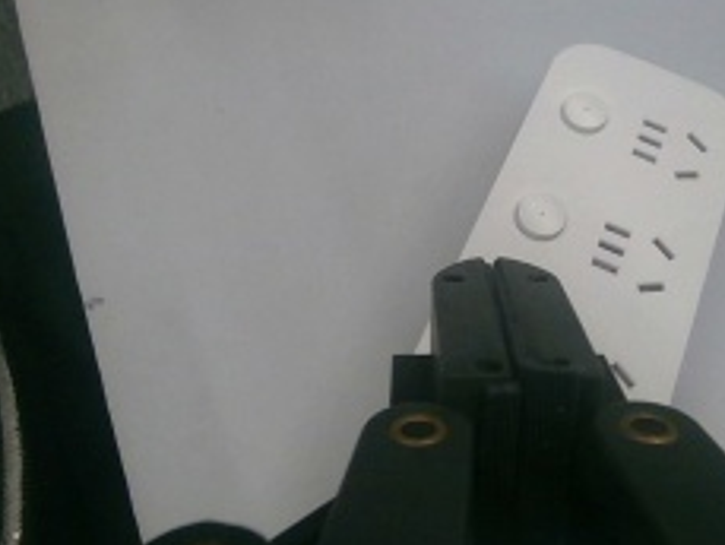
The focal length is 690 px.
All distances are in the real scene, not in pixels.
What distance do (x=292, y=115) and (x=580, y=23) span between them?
0.414ft

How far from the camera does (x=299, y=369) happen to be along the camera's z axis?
0.687 feet

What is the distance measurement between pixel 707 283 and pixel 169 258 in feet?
0.589

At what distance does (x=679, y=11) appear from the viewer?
282 mm

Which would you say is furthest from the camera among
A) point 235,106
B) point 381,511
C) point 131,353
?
point 235,106

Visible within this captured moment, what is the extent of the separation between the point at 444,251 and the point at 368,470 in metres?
0.168

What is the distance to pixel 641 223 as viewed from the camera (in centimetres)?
19.9

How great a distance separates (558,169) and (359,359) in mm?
84

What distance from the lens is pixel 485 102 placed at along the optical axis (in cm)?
25.6

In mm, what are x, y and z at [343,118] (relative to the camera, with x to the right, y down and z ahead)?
(-6, -55, 250)

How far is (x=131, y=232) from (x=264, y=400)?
0.071 metres

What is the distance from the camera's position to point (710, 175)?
0.206 meters

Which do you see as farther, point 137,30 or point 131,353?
point 137,30

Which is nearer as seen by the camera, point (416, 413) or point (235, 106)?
point (416, 413)

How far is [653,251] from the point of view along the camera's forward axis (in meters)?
0.195

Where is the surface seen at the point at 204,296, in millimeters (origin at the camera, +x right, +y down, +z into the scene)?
(-49, 7, 218)

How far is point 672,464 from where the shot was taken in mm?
63

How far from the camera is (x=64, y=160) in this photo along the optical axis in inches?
9.34

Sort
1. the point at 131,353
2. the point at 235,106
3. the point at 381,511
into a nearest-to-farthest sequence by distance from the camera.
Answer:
the point at 381,511 < the point at 131,353 < the point at 235,106

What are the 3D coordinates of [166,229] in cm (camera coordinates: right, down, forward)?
(-6.3, -1.4, 22.8)

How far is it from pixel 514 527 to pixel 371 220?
0.161 meters

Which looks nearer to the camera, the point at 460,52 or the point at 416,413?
the point at 416,413

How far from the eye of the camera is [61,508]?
0.240m
